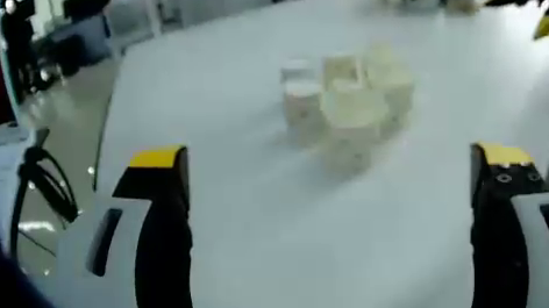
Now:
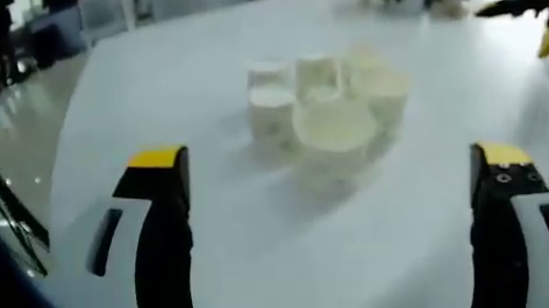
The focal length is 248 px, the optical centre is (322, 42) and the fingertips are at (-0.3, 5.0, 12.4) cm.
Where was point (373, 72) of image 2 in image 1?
[390, 67]
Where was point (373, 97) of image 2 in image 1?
[387, 85]
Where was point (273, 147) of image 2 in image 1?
[303, 130]
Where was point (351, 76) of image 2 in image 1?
[368, 70]
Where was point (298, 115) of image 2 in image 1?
[325, 102]
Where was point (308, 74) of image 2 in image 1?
[332, 70]
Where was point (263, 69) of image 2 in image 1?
[293, 67]
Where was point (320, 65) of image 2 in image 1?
[341, 63]
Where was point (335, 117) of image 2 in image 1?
[355, 103]
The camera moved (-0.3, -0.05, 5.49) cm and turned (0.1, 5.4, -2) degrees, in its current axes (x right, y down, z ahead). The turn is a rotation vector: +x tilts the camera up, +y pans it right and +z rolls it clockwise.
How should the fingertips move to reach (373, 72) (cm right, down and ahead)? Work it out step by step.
Same point in image 1: (390, 67)
Lens distortion: small
Without the rotation = (390, 67) rotated by (-0.1, -5.4, 2) degrees = (365, 69)
Shift in x = 365 - 373 = -8 px, too small to triangulate
Depth by eye ~ 31.8 cm
Right of the camera ~ 6.8 cm
Down from the camera ~ 3.9 cm
Offset = (right, down, depth) - fingertips = (6.8, 3.9, 31.8) - (-0.3, 5.0, 12.4) = (7.1, -1.1, 19.4) cm
Would the fingertips close on that exact spot? no
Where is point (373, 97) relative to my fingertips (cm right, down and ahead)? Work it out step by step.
Same point in image 1: (387, 85)
Lens distortion: too large to triangulate
Depth by eye ~ 26.3 cm
Right of the camera ~ 5.7 cm
Down from the camera ~ 6.0 cm
Offset = (right, down, depth) - fingertips = (5.7, 6.0, 26.3) - (-0.3, 5.0, 12.4) = (6.0, 1.0, 13.9) cm
Would the fingertips close on that exact spot? no
